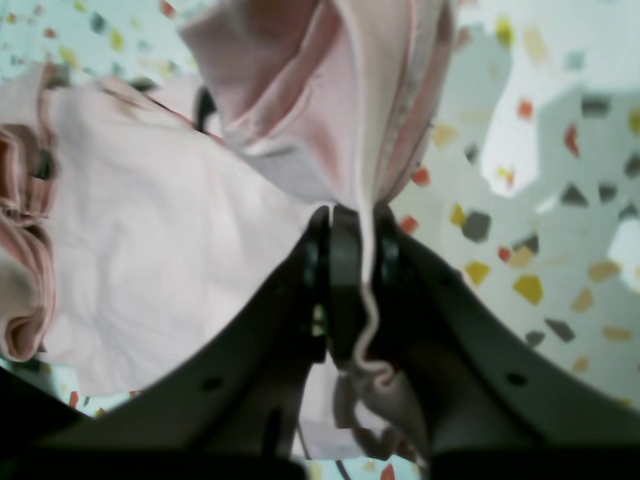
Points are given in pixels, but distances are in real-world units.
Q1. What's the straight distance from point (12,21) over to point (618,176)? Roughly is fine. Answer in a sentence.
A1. The real-world distance between point (12,21) and point (618,176) is approximately 18 inches.

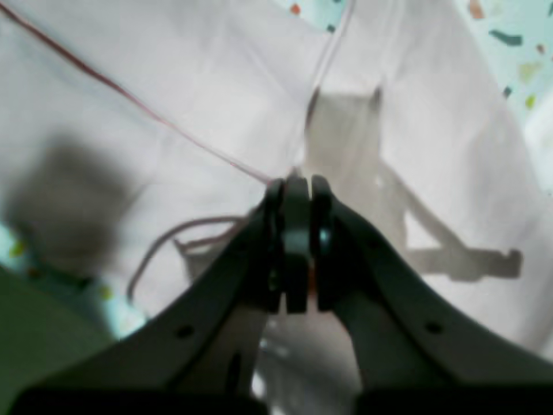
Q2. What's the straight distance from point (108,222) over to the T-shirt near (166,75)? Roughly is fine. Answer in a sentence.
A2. The real-world distance between point (108,222) and the T-shirt near (166,75) is approximately 4 inches.

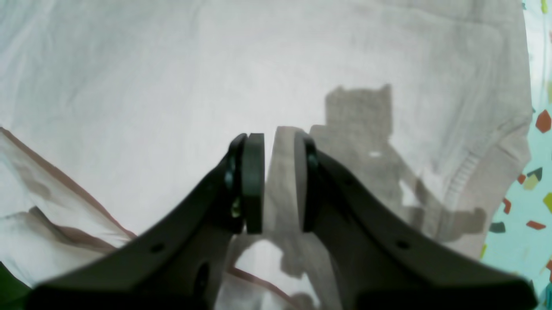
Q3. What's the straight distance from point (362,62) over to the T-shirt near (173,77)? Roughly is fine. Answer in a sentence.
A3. The real-world distance between point (362,62) and the T-shirt near (173,77) is approximately 6 inches.

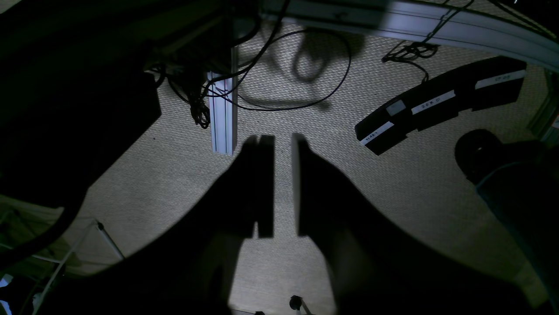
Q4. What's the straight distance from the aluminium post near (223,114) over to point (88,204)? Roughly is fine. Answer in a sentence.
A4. The real-world distance between the aluminium post near (223,114) and point (88,204) is approximately 35 inches.

